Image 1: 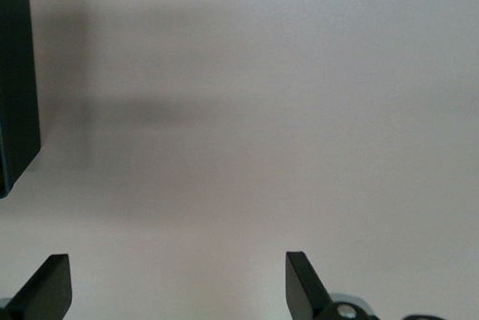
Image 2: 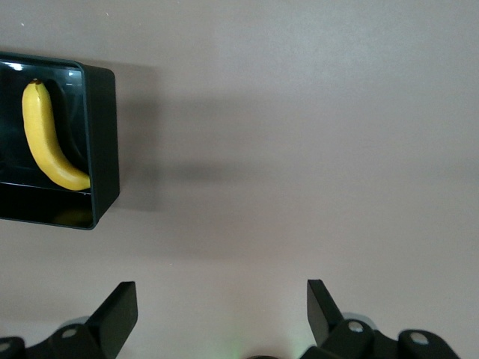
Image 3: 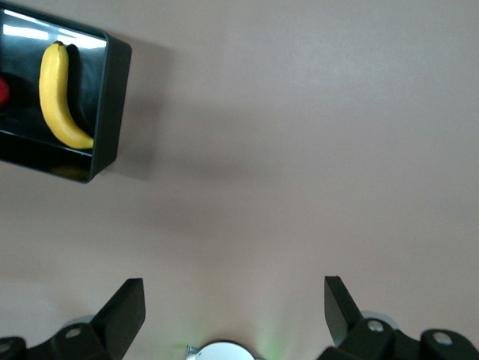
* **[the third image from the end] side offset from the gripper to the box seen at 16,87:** left 201 mm
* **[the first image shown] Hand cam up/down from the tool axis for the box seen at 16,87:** up
